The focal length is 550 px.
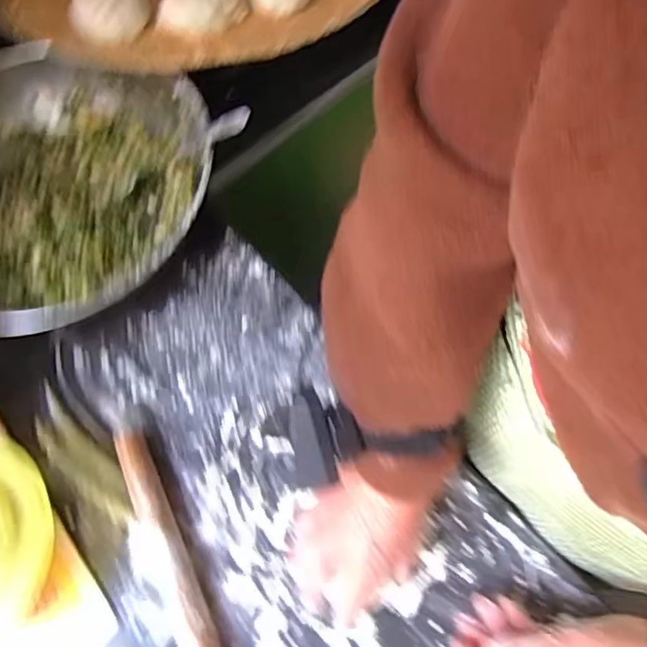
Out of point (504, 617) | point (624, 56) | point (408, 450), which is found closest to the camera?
point (624, 56)

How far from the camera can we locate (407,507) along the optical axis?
1.291 ft

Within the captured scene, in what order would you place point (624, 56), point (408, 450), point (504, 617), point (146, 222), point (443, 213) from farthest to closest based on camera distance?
1. point (146, 222)
2. point (504, 617)
3. point (408, 450)
4. point (443, 213)
5. point (624, 56)

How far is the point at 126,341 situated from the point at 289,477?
0.671ft

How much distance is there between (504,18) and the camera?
0.609 feet

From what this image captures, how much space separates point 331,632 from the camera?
1.512 feet

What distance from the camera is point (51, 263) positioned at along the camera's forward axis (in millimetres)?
534

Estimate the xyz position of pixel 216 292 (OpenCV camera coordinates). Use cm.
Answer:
(-10.5, -3.4, 56.5)

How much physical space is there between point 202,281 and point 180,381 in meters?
0.103

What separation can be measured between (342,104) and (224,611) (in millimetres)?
622

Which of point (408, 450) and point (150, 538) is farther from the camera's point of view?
point (150, 538)

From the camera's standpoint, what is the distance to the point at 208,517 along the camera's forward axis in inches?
19.62

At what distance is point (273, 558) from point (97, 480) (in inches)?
6.64

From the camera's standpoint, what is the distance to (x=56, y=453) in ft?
1.714

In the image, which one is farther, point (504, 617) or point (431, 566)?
point (431, 566)

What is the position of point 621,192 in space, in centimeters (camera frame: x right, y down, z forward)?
(9.2, -4.1, 15.7)

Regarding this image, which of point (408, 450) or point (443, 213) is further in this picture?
point (408, 450)

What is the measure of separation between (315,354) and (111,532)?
227mm

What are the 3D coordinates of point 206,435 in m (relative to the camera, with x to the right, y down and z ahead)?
(-0.103, 0.098, 0.520)

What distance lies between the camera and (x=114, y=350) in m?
0.549

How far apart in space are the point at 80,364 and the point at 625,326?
496 millimetres

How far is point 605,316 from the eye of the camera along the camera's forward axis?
182mm

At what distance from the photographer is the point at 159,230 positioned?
0.561m
